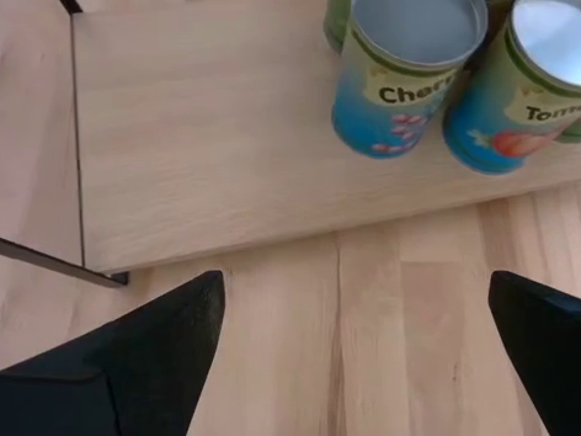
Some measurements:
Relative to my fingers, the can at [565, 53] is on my right.
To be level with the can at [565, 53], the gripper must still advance 0.120 m.
